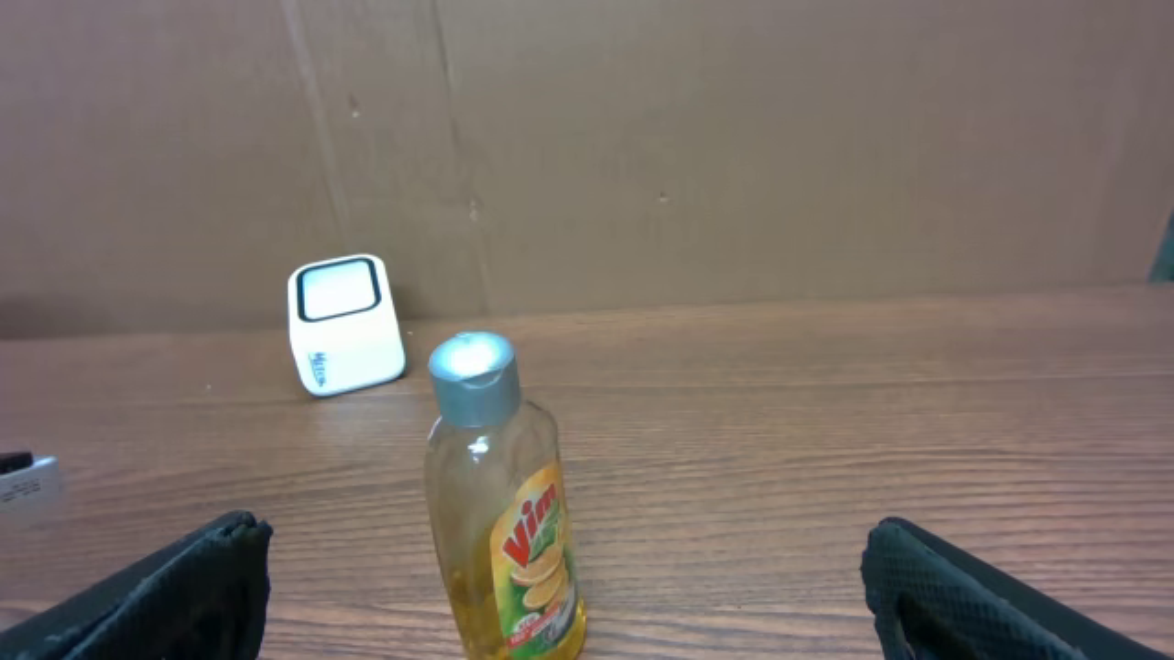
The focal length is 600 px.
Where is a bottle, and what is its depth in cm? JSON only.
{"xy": [499, 514], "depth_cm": 22.0}
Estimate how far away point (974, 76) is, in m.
0.513
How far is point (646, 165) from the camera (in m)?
0.577
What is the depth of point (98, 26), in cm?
57.0
